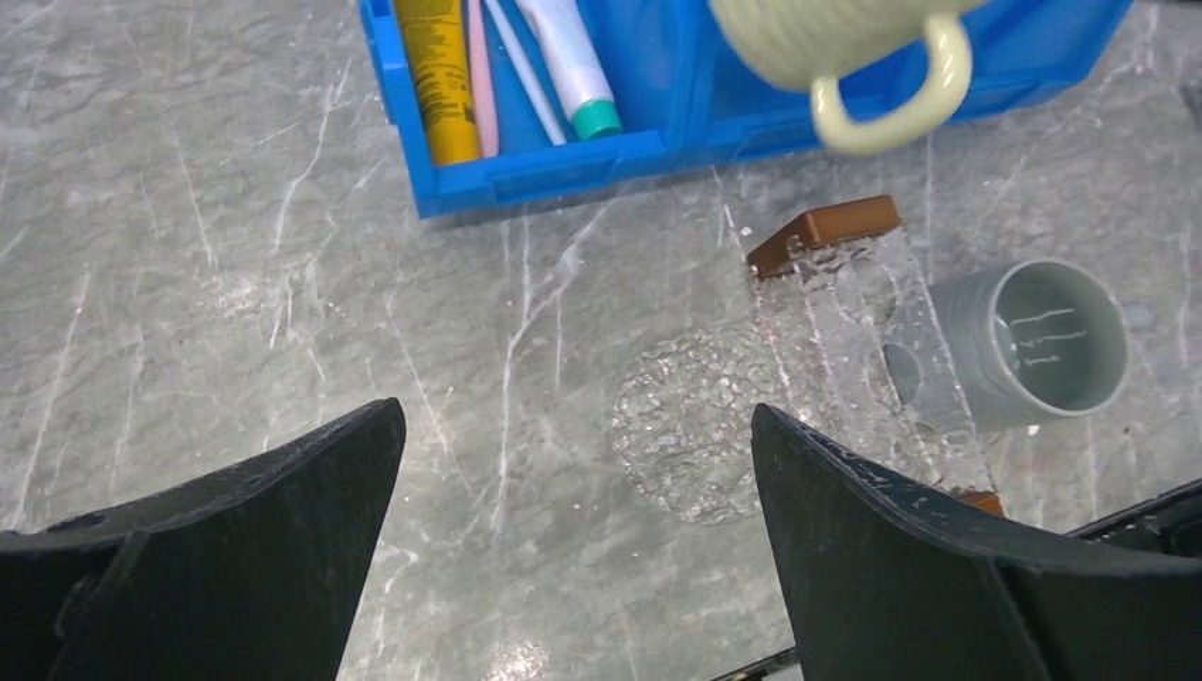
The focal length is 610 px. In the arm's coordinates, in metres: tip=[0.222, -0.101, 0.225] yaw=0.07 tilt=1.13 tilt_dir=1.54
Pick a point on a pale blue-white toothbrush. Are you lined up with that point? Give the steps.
Pale blue-white toothbrush: at (526, 87)
Where the gripper would land if lowered vertically: (511, 457)
Error right in the image ≈ -0.002 m
Error up in the image ≈ 0.227 m
Image right, in the arm's axes = (cos(yaw), sin(yaw)) = (cos(0.07), sin(0.07)) = (0.998, 0.070)
Image up, in the arm's axes = (-sin(yaw), cos(yaw)) = (-0.070, 0.998)
Move = error right × image right + error up × image up = -0.002 × (0.998, 0.070) + 0.227 × (-0.070, 0.998) = (-0.018, 0.226) m
Goal = tip + move = (0.222, -0.101) + (-0.018, 0.226) = (0.204, 0.125) m
Distance to move = √((-0.018)² + 0.226²) = 0.227 m
Lined up (within 0.02 m)? 0.227 ≥ 0.02, so no
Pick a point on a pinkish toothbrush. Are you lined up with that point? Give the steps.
Pinkish toothbrush: at (484, 78)
Where the gripper would land if lowered vertically: (511, 457)
Error right in the image ≈ -0.029 m
Error up in the image ≈ 0.230 m
Image right, in the arm's axes = (cos(yaw), sin(yaw)) = (cos(0.07), sin(0.07)) = (0.998, 0.070)
Image up, in the arm's axes = (-sin(yaw), cos(yaw)) = (-0.070, 0.998)
Move = error right × image right + error up × image up = -0.029 × (0.998, 0.070) + 0.230 × (-0.070, 0.998) = (-0.045, 0.228) m
Goal = tip + move = (0.222, -0.101) + (-0.045, 0.228) = (0.177, 0.127) m
Distance to move = √((-0.045)² + 0.228²) = 0.232 m
Lined up (within 0.02 m)? 0.232 ≥ 0.02, so no
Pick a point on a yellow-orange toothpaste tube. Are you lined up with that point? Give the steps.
Yellow-orange toothpaste tube: at (438, 84)
Where the gripper would land if lowered vertically: (511, 457)
Error right in the image ≈ -0.054 m
Error up in the image ≈ 0.209 m
Image right, in the arm's axes = (cos(yaw), sin(yaw)) = (cos(0.07), sin(0.07)) = (0.998, 0.070)
Image up, in the arm's axes = (-sin(yaw), cos(yaw)) = (-0.070, 0.998)
Move = error right × image right + error up × image up = -0.054 × (0.998, 0.070) + 0.209 × (-0.070, 0.998) = (-0.069, 0.205) m
Goal = tip + move = (0.222, -0.101) + (-0.069, 0.205) = (0.153, 0.104) m
Distance to move = √((-0.069)² + 0.205²) = 0.216 m
Lined up (within 0.02 m)? 0.216 ≥ 0.02, so no
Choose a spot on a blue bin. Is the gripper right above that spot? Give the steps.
Blue bin: at (566, 179)
Where the gripper would land if lowered vertically: (511, 457)
Error right in the image ≈ 0.021 m
Error up in the image ≈ 0.155 m
Image right, in the arm's axes = (cos(yaw), sin(yaw)) = (cos(0.07), sin(0.07)) = (0.998, 0.070)
Image up, in the arm's axes = (-sin(yaw), cos(yaw)) = (-0.070, 0.998)
Move = error right × image right + error up × image up = 0.021 × (0.998, 0.070) + 0.155 × (-0.070, 0.998) = (0.010, 0.156) m
Goal = tip + move = (0.222, -0.101) + (0.010, 0.156) = (0.232, 0.055) m
Distance to move = √(0.010² + 0.156²) = 0.156 m
Lined up (within 0.02 m)? 0.156 ≥ 0.02, so no
